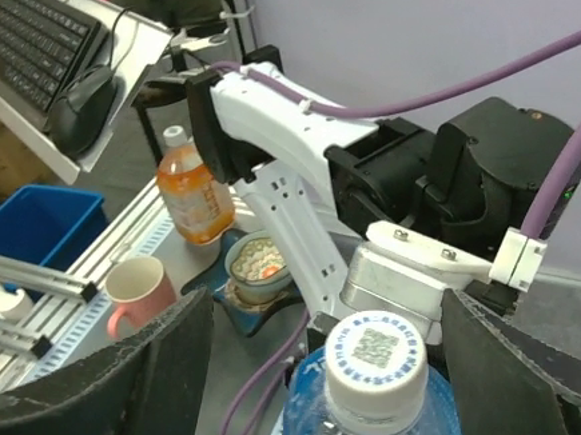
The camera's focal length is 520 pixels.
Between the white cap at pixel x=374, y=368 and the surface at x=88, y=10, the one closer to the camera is the white cap at pixel x=374, y=368.
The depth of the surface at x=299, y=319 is 76.1 cm.
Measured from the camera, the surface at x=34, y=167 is 246.1 cm away.
